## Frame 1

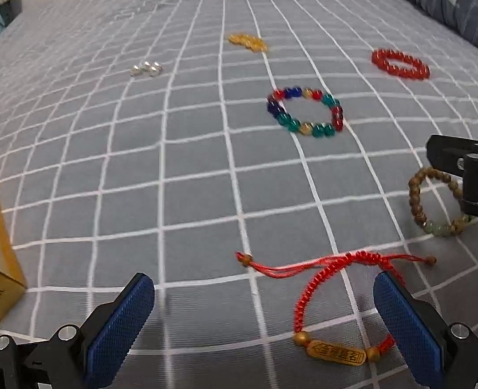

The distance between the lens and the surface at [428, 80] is 0.250 m.
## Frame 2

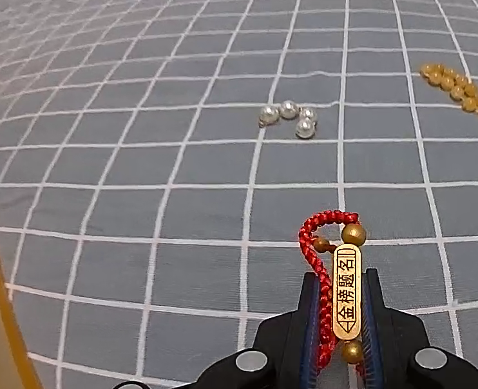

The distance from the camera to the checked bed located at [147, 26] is 0.380 m.
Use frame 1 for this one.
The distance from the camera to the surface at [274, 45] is 0.297 m.
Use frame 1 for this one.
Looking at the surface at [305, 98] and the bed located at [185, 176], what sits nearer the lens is the bed located at [185, 176].
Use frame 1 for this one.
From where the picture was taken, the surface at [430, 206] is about 0.161 m away.
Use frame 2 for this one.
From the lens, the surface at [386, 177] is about 0.211 m away.
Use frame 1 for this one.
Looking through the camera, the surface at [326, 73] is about 0.252 m away.
